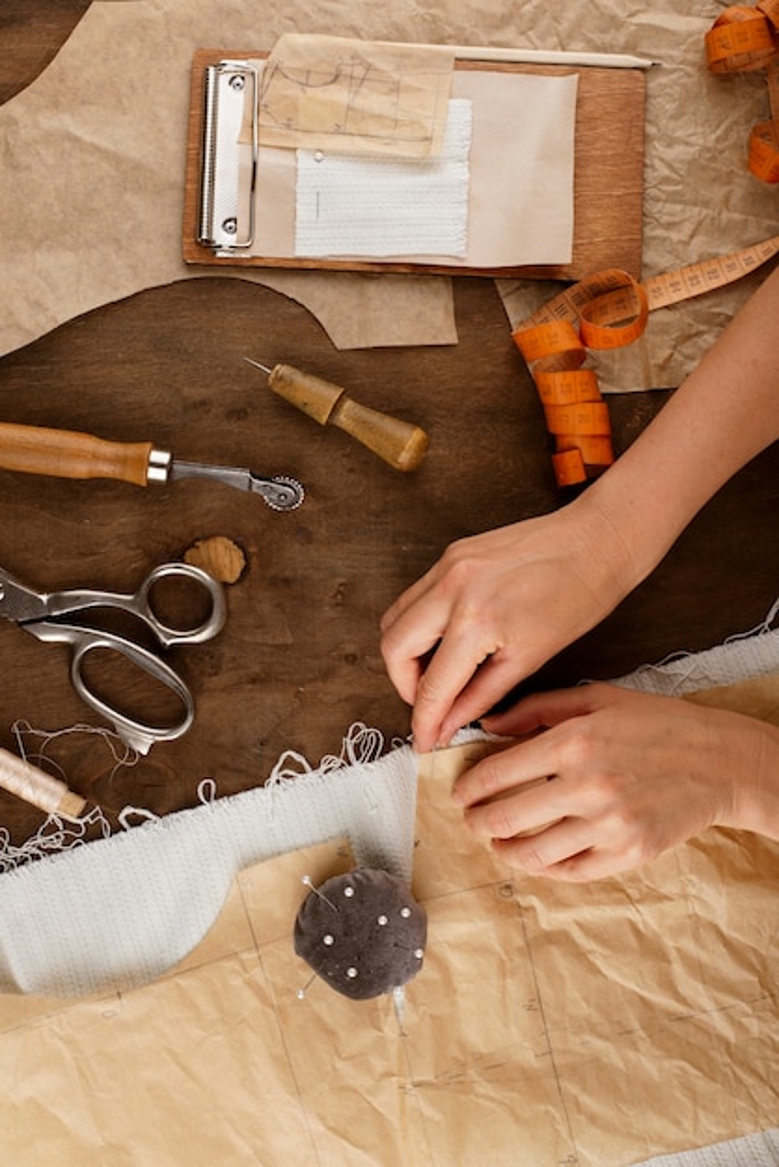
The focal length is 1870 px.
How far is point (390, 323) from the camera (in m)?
1.047
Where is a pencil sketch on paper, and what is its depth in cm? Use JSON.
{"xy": [355, 97], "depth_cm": 104.2}
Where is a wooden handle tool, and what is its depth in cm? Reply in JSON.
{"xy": [349, 416], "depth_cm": 102.0}
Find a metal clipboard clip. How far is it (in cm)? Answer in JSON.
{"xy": [228, 157], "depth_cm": 103.4}
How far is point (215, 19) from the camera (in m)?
1.045
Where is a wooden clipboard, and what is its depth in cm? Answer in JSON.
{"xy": [593, 179], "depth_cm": 105.4}
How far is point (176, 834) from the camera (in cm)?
102.6
